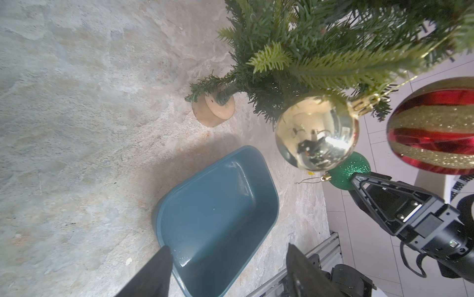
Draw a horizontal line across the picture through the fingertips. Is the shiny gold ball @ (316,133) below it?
No.
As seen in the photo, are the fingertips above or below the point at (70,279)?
In the photo, the fingertips are above the point at (70,279).
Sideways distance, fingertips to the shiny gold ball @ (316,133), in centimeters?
Close to 5.8 centimeters to the right.
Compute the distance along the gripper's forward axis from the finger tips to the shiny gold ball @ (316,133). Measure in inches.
1.7 inches ahead.
